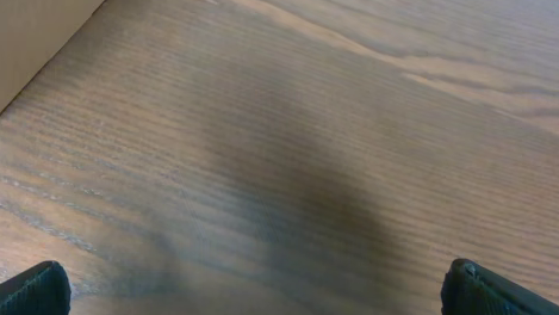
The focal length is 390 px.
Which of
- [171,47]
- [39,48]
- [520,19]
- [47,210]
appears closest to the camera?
[47,210]

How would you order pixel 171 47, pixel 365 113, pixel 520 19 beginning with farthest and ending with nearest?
pixel 520 19
pixel 365 113
pixel 171 47

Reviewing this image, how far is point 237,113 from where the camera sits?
8.62 inches

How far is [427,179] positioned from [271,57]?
12.3 centimetres

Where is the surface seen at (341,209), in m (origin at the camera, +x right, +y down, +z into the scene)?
(0.033, 0.028, 0.212)

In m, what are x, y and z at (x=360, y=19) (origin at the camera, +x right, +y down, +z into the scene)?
(0.061, -0.104, 0.296)

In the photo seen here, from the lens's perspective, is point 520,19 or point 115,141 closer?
point 115,141

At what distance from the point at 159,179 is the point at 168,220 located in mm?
21

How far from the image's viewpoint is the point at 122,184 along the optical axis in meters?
0.18

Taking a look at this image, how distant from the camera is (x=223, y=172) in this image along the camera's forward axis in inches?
7.83

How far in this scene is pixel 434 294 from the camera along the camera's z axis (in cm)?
20.7

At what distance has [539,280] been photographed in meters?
0.23

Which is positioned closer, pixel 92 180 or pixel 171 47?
pixel 92 180

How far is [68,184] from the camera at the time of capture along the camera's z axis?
171 millimetres

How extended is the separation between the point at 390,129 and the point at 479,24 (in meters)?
0.17

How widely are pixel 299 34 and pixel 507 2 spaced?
24.1 centimetres

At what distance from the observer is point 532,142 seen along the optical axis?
29.1cm

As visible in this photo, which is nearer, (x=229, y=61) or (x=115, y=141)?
(x=115, y=141)

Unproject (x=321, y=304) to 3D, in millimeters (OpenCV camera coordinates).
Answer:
(19, 69, 184)

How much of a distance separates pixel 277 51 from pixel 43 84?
0.14m

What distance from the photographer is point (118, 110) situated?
196 millimetres

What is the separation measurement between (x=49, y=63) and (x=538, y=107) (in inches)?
13.56

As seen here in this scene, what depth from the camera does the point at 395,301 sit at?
0.649ft
